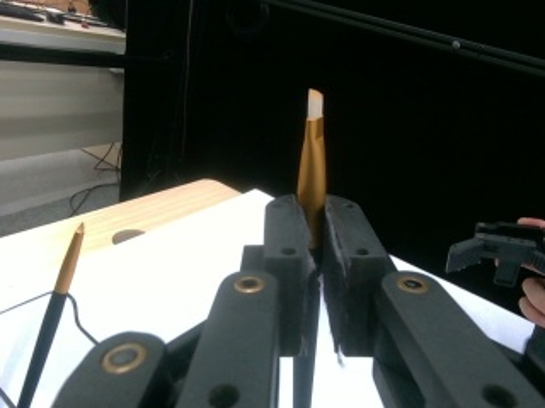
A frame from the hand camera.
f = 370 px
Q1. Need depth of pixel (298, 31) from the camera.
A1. 1253 millimeters

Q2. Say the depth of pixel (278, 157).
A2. 1407 millimeters

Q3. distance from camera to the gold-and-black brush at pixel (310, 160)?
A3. 106 millimeters

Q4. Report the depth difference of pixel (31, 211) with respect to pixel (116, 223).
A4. 1124 millimeters

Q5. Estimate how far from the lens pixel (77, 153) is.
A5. 1983 millimeters

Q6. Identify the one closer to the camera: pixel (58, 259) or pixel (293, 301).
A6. pixel (293, 301)

